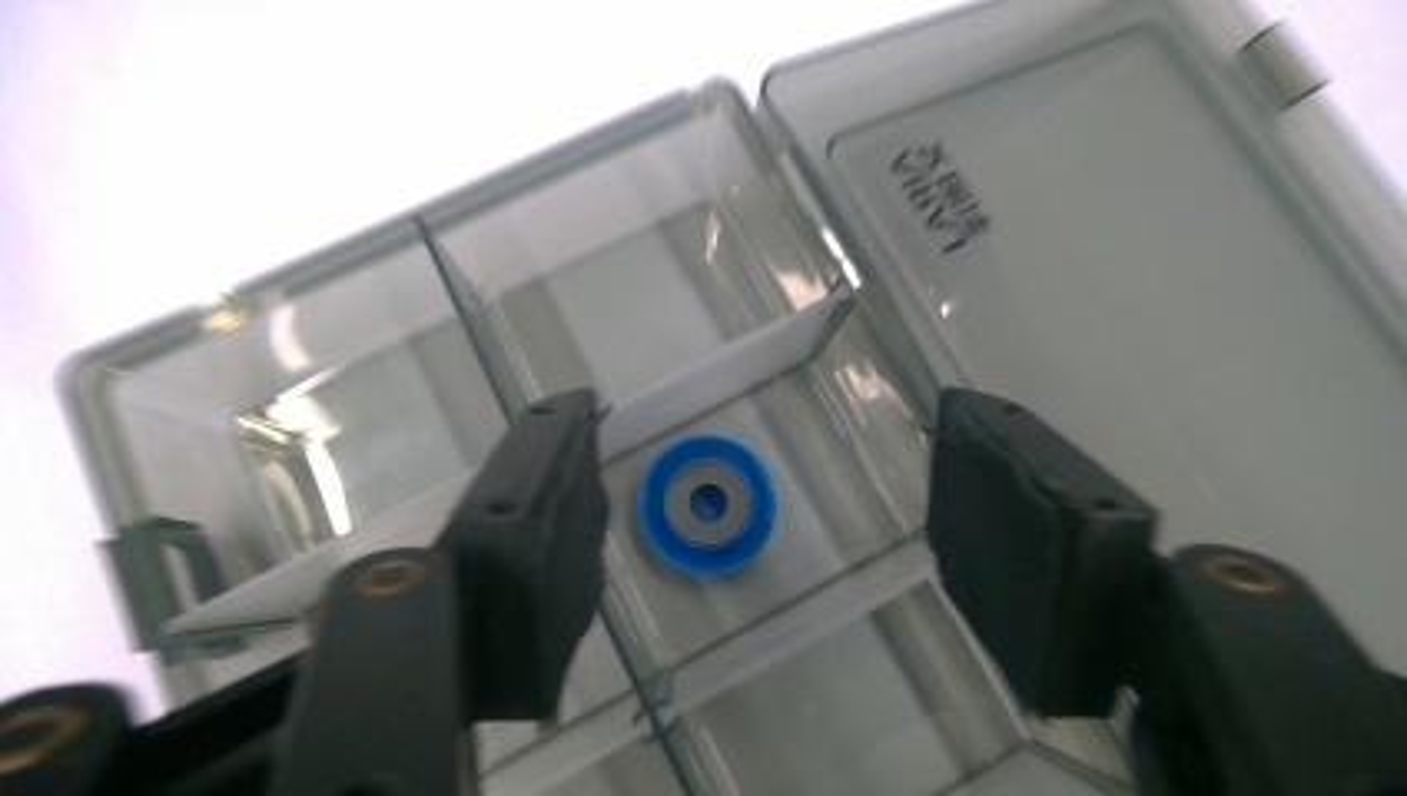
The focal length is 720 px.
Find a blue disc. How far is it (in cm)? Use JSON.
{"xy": [705, 489], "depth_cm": 15.6}
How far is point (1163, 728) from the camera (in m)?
0.064
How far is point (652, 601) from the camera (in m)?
0.156
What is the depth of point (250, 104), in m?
0.180
